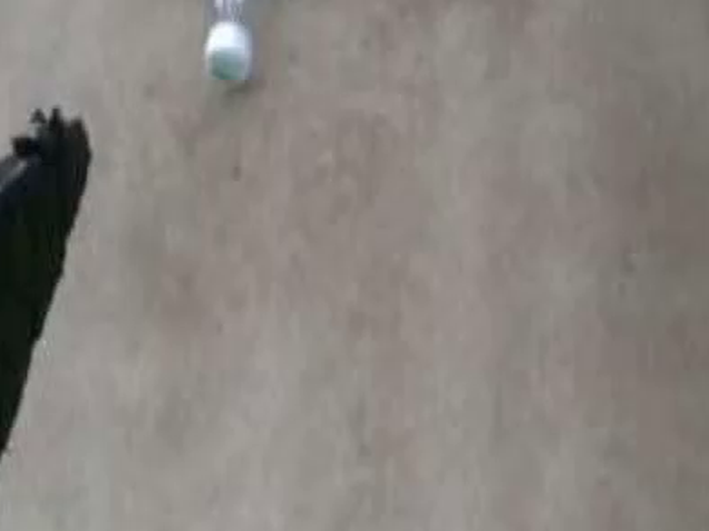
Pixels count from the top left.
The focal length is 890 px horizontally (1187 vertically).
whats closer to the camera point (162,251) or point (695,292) point (695,292)
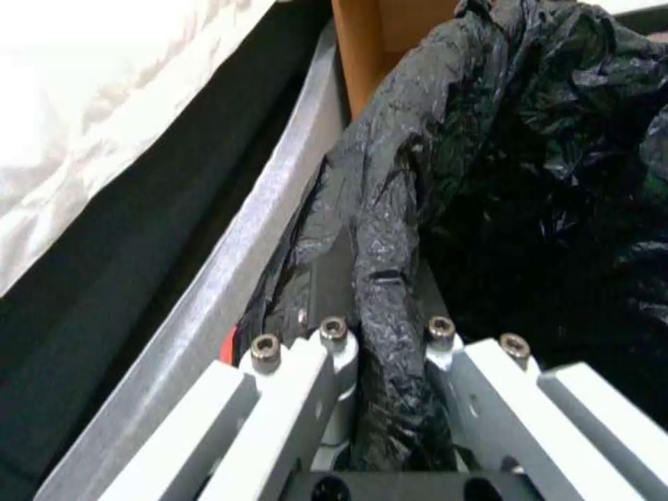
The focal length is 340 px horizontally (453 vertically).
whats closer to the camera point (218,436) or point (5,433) point (218,436)
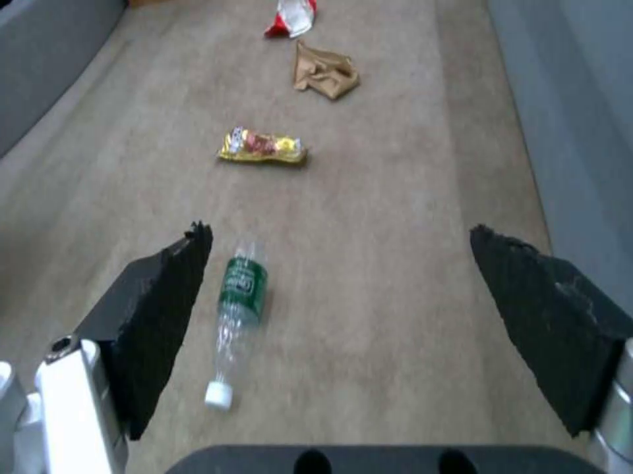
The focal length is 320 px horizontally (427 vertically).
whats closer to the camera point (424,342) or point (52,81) point (424,342)
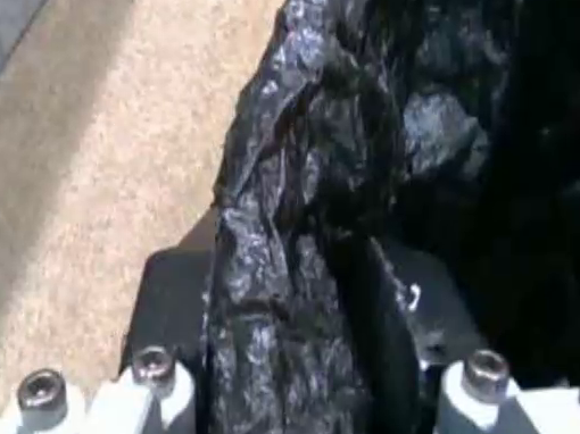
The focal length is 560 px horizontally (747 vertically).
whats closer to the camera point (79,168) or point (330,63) point (330,63)
